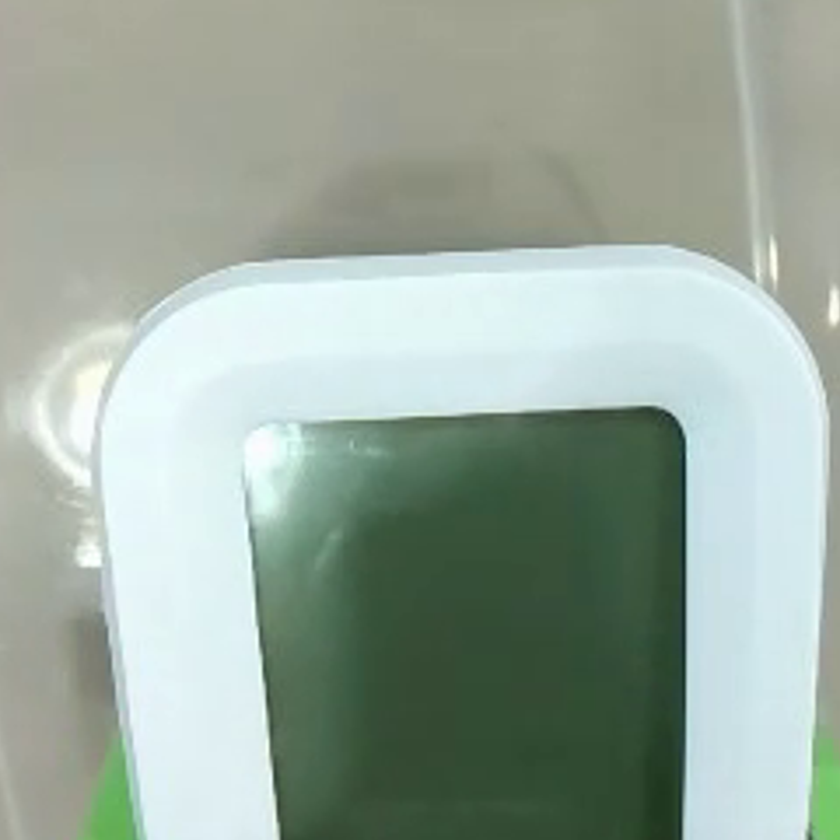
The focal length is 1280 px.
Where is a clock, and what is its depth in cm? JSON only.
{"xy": [463, 694], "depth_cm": 10.9}
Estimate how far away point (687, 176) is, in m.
0.17
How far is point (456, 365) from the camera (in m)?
0.10
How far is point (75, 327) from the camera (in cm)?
17.2
